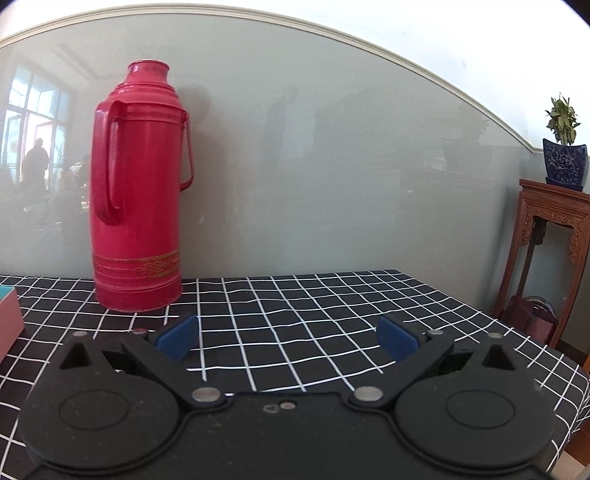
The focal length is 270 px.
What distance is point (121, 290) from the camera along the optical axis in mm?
323

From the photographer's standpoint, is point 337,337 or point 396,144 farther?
point 396,144

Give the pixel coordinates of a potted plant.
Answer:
[564,148]

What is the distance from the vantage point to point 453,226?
0.712m

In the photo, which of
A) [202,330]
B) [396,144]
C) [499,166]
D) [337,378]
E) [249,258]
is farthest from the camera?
[499,166]

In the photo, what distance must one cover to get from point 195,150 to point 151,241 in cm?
20.0

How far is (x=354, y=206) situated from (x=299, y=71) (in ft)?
1.018

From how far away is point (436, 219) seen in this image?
26.73 inches

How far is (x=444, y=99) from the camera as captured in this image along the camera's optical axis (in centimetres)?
59.9

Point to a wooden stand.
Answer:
(539,201)

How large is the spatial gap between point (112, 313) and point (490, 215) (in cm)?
109.3

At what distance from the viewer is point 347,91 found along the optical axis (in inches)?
20.01

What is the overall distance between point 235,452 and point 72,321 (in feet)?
1.216

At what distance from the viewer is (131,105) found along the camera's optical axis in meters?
0.264

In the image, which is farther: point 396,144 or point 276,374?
point 396,144

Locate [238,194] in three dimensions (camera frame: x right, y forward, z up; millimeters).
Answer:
(-92, 491, 104)

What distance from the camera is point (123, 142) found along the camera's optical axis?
271mm

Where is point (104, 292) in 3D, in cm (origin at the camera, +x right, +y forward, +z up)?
(-26.2, 32.4, -5.8)

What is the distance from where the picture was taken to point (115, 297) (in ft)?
1.059
